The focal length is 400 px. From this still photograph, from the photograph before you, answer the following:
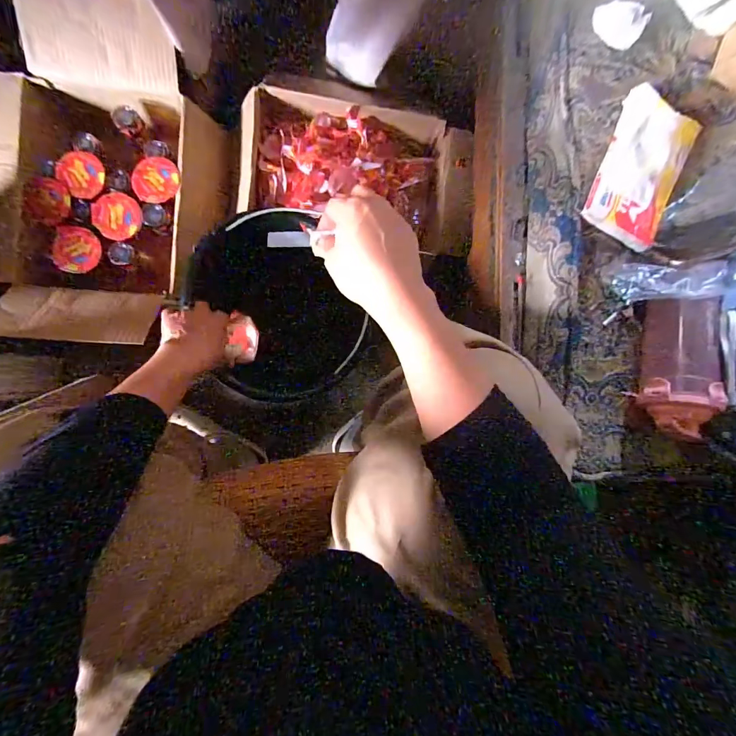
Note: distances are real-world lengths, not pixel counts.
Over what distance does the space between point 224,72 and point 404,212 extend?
399mm

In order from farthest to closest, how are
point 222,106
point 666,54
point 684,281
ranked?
1. point 222,106
2. point 666,54
3. point 684,281

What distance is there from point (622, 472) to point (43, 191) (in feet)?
3.084

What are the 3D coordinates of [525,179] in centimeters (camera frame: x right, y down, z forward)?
(21.5, -25.7, 54.5)

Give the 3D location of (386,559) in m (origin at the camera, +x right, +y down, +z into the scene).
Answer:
(0.017, 0.185, 0.387)

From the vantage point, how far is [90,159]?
63.8cm

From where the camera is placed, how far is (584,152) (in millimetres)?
504

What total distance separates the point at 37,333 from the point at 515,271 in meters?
0.680

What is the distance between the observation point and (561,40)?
513mm

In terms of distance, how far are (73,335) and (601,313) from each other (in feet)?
2.435

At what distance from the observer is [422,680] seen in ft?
1.117

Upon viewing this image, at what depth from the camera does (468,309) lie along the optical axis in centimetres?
61.4

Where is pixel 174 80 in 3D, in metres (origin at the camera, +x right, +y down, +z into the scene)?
(-0.312, -0.461, 0.644)

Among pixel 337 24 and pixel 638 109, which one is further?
pixel 337 24

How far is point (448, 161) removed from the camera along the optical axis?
2.322 feet

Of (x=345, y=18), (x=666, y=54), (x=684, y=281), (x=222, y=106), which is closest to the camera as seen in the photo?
(x=684, y=281)

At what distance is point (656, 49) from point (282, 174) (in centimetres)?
55.8

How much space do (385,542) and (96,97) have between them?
78.6cm

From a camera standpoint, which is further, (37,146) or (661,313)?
(37,146)

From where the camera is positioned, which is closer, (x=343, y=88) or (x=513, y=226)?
(x=513, y=226)

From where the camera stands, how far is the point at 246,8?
671 mm

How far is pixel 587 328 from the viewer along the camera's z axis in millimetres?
502

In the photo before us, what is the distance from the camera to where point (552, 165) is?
0.515m
